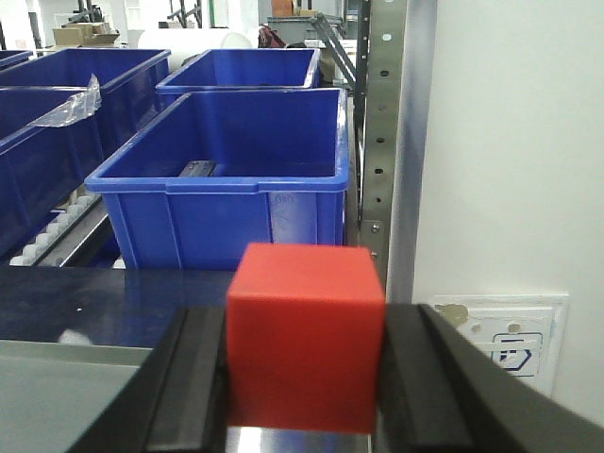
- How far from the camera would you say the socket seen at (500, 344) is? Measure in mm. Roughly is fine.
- 872 mm.
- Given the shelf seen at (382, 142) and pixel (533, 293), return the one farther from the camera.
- Pixel (533, 293).
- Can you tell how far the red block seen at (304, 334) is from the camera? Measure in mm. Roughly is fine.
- 93 mm.
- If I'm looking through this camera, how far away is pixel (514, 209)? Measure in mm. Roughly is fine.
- 811 mm.
